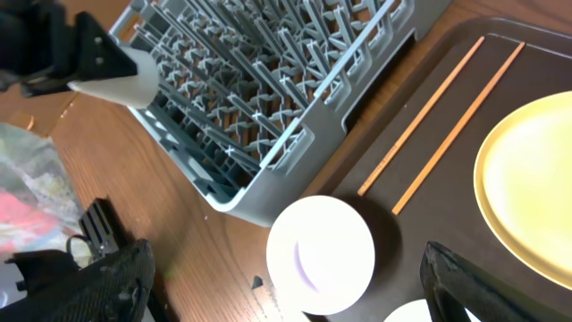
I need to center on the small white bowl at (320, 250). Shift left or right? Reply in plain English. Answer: For the small white bowl at (320, 250), it's right.
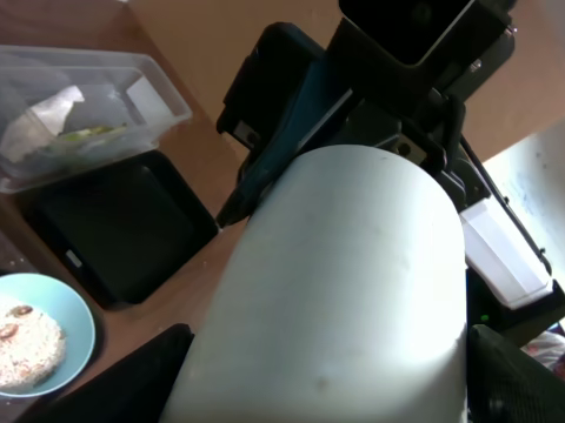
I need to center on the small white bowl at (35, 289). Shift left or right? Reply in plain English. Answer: For the small white bowl, it's left.
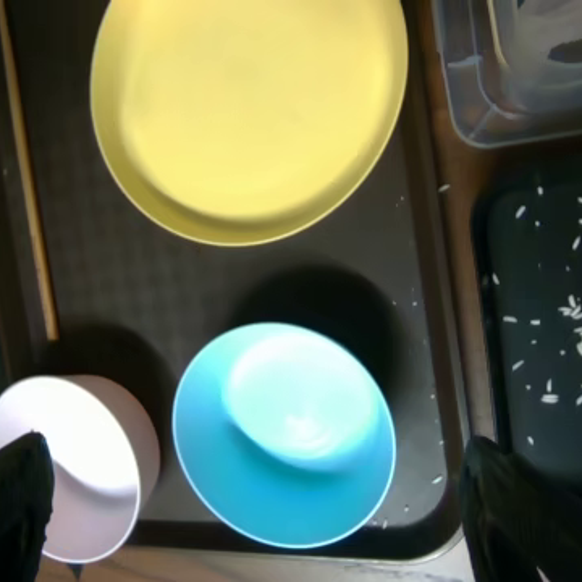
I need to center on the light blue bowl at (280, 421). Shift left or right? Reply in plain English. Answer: For the light blue bowl at (280, 421), it's right.
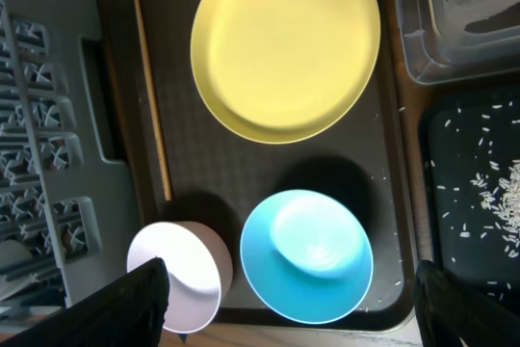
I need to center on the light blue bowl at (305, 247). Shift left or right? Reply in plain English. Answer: For the light blue bowl at (305, 247), it's right.
